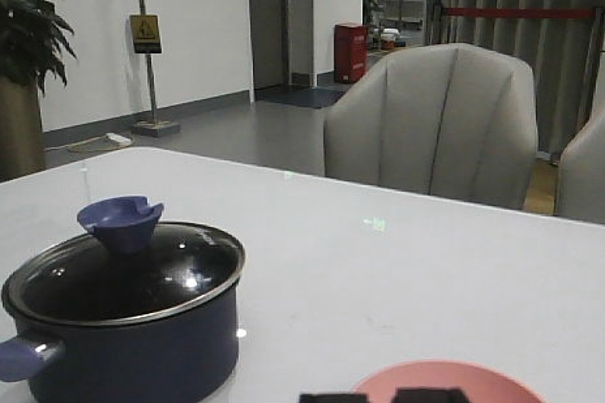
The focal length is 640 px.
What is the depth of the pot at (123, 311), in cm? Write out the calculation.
Physical size ≈ 17.6 cm
Edge pixels: (13, 273), (236, 357)
Apparent size = √((236 − 13)² + (357 − 273)²) = 238 px
Distance = focal length × physical size / apparent size = 640 × 17.6 / 238 = 47.3 cm
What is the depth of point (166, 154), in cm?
115.0
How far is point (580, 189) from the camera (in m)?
1.213
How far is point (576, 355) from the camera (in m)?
0.575
